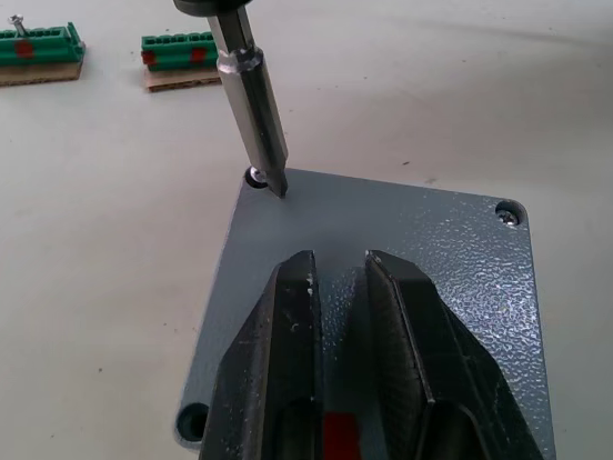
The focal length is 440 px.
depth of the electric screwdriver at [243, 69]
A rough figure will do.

3 inches.

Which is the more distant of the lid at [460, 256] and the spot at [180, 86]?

The spot at [180, 86].

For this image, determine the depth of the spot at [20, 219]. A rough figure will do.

7 inches.

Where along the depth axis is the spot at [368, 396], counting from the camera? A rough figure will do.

3 inches.

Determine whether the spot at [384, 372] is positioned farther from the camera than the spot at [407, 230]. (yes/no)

No.

